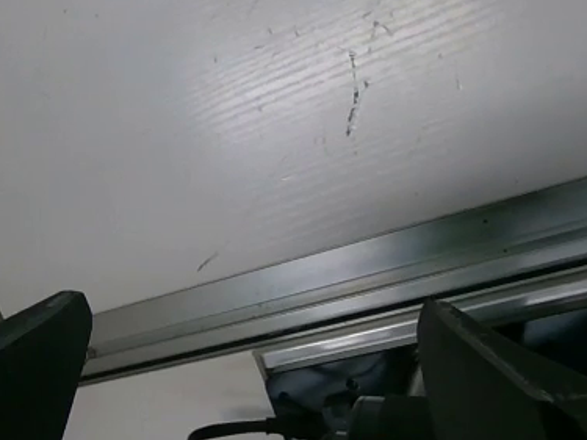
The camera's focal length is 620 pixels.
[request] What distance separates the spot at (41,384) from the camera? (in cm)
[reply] Somewhere near 11.9 cm.
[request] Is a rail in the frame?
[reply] Yes.
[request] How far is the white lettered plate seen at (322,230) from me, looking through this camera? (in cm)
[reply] I can't find the white lettered plate in this picture.
